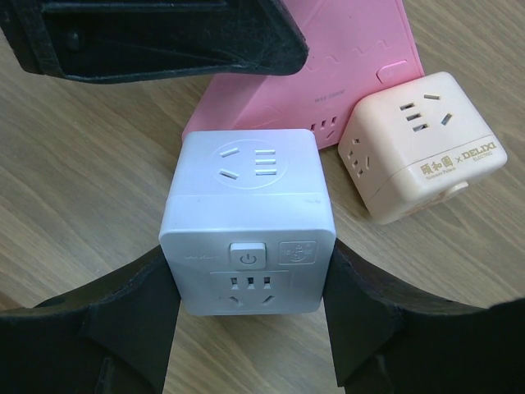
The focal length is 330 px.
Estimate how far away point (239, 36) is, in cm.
10.4
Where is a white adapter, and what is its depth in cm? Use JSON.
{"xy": [247, 237], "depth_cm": 10.7}
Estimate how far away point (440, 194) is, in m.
0.162
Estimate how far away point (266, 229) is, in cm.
10.6
